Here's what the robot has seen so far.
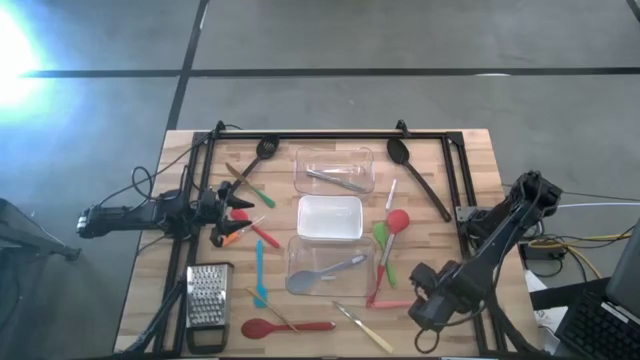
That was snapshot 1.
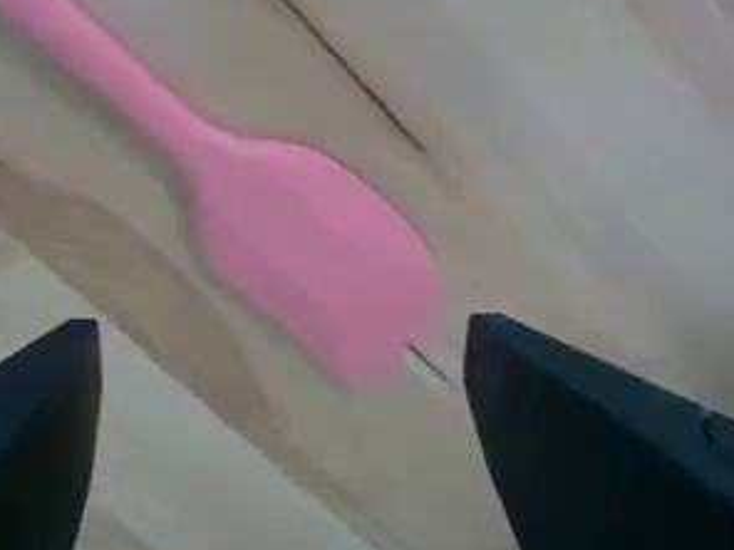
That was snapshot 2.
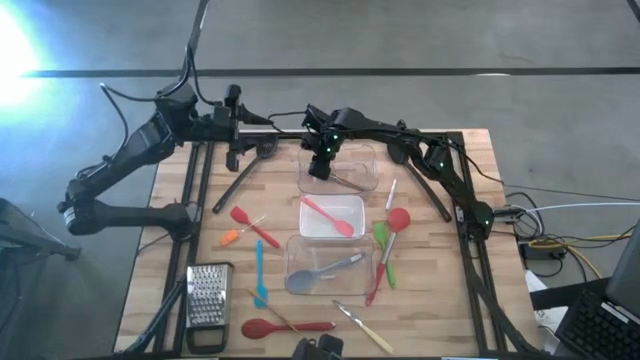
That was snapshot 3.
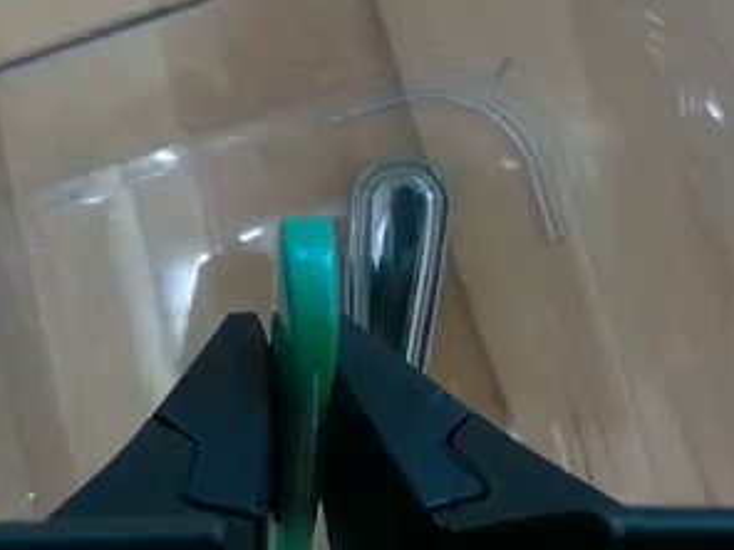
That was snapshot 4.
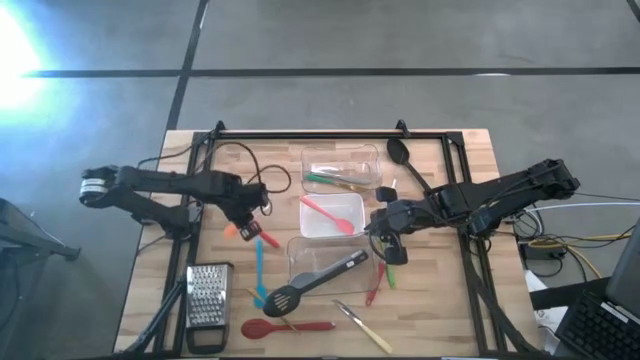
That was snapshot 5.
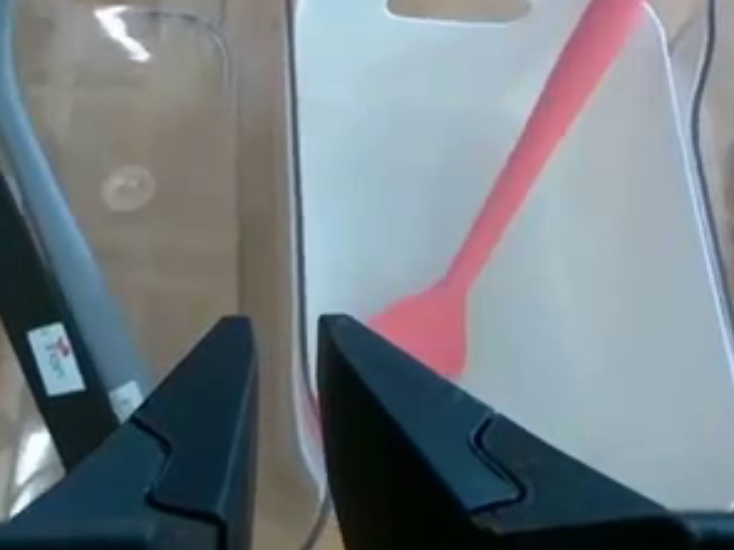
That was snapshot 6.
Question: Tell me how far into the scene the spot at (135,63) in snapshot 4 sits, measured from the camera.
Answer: about 17.8 cm

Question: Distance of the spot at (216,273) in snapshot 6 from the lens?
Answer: about 32.7 cm

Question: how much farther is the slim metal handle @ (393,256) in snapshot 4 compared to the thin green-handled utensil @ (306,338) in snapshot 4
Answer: about 8.9 cm

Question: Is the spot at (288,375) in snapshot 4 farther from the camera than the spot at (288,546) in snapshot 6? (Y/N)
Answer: N

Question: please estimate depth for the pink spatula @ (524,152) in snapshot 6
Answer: about 31.2 cm

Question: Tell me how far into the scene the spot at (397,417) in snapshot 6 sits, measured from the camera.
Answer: about 7.8 cm

